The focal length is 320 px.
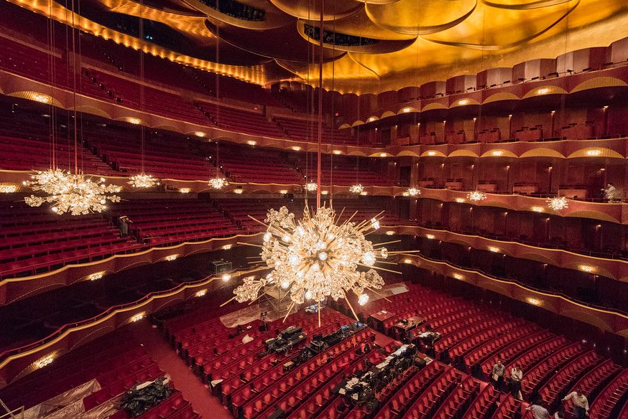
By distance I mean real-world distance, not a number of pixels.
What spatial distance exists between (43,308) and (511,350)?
13875 mm

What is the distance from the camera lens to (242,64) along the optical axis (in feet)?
54.9

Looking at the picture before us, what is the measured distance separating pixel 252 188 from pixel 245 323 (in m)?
5.49

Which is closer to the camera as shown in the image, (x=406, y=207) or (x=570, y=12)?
(x=570, y=12)

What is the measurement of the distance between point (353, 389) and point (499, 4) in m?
13.3

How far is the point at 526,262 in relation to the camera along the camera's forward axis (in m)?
13.7

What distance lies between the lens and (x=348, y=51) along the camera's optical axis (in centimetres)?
1456

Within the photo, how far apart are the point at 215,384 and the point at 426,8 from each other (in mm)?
14211

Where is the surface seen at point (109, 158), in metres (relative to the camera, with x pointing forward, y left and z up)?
(10.76, 6.91, 1.72)

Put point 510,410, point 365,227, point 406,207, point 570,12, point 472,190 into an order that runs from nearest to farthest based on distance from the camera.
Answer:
point 365,227 < point 510,410 < point 570,12 < point 472,190 < point 406,207

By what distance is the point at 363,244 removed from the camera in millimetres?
4011

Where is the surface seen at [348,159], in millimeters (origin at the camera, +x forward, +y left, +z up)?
(19962, -2128, 3096)

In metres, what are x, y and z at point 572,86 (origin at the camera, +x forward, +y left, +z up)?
(11.08, -8.76, 4.20)

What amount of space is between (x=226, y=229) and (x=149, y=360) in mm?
5246

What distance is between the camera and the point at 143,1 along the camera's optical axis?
11274 millimetres

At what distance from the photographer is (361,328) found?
11191mm

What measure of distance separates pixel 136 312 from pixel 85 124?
7419mm

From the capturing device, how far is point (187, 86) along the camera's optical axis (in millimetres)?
16026

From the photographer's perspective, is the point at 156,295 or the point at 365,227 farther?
the point at 156,295

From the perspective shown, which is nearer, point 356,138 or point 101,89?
point 101,89

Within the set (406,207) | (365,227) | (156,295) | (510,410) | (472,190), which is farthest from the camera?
(406,207)

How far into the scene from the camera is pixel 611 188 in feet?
34.5

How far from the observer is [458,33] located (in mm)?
13675
